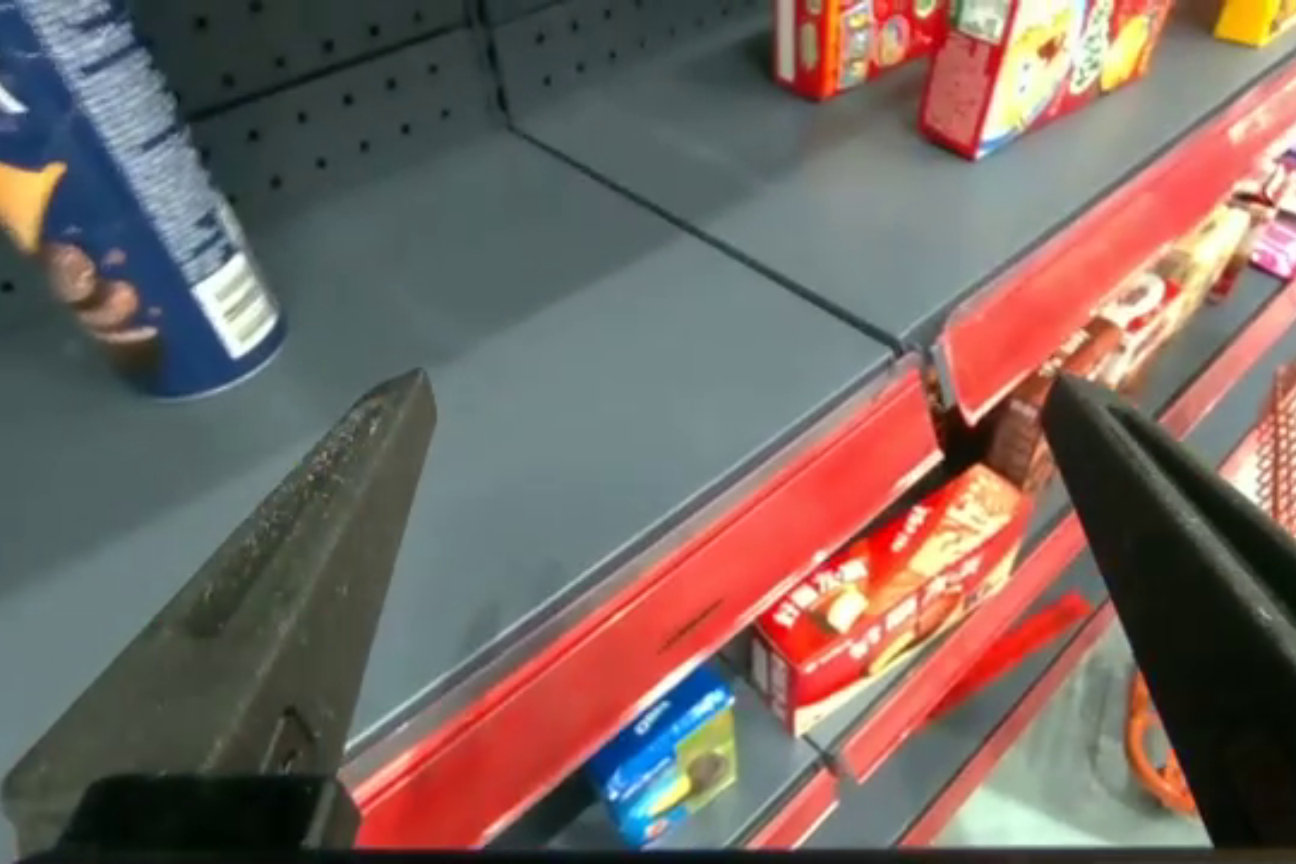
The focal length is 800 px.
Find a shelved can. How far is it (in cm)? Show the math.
Pixel: (114, 193)
Opposite edges: (2, 230), (188, 130)
Apparent span = √((188 - 2)² + (230 - 130)²) = 211 px
Actual span ≈ 6.7 cm
Distance from the camera = focal length × actual span / apparent span = 800 × 6.7 / 211 = 25.4 cm
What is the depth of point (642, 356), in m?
0.308
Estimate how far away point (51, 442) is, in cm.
29.9
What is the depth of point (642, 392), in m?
0.294
